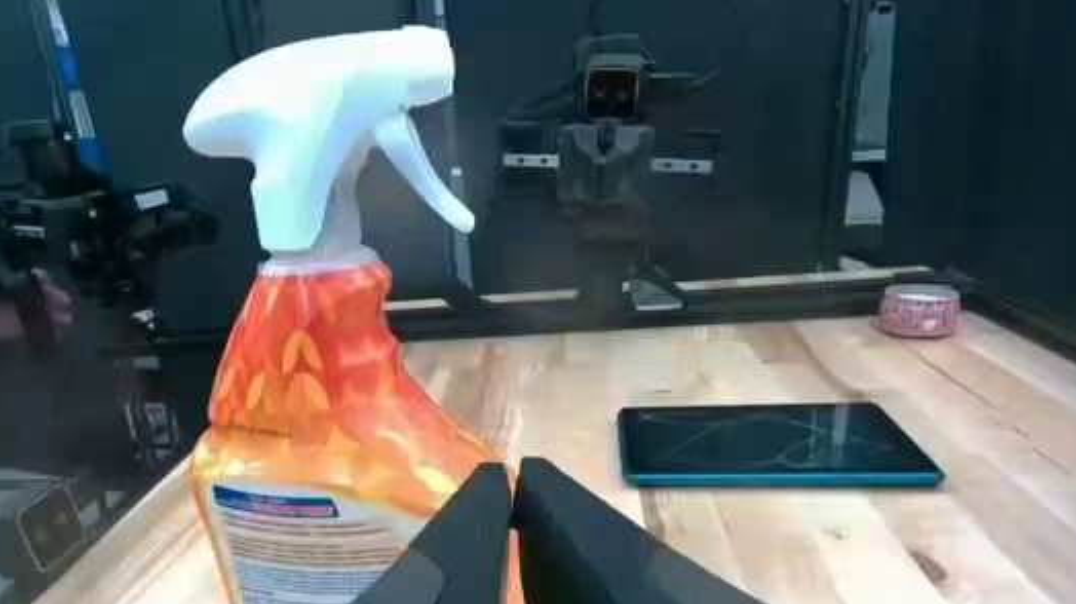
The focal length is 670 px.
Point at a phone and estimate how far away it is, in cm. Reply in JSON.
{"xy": [777, 442], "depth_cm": 45.5}
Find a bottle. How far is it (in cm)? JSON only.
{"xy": [298, 446], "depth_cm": 19.7}
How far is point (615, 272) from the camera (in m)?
0.724
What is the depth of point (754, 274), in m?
0.855
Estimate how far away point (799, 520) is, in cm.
38.3
